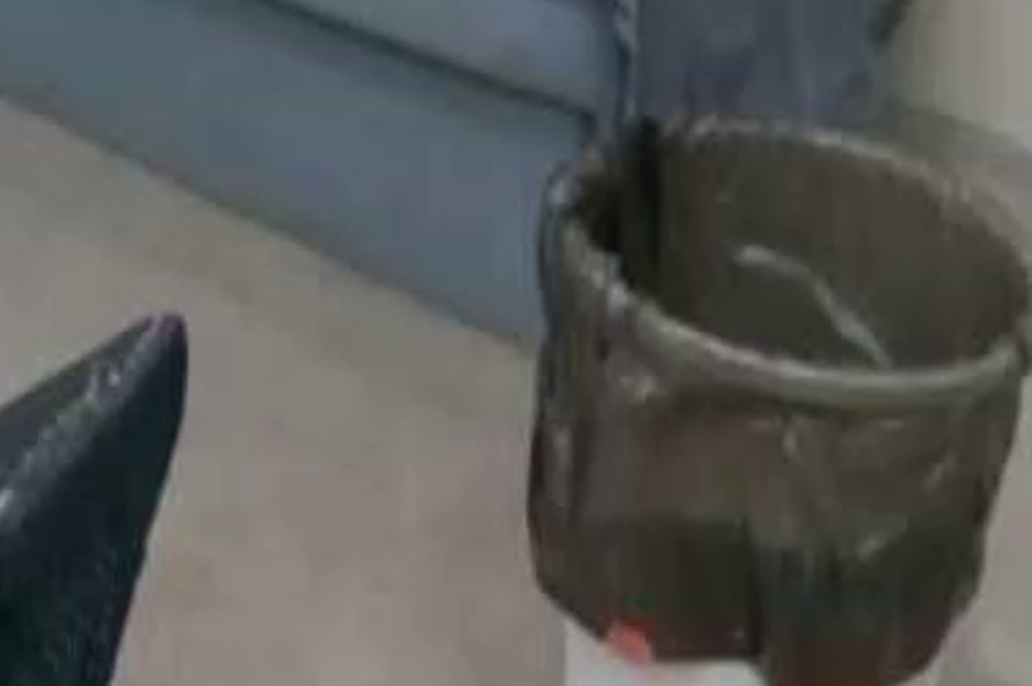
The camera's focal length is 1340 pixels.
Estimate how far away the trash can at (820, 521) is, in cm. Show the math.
True span: about 20.8 cm
Edge pixels: (530, 507), (984, 529)
Span in the image = sqrt((984 - 530)^2 + (529 - 507)^2) = 455 px
Depth = focal length * true span / span in the image = 1340 * 20.8 / 455 = 61.3 cm
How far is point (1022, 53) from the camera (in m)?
1.52
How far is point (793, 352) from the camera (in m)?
0.76
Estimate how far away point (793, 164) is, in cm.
74.3
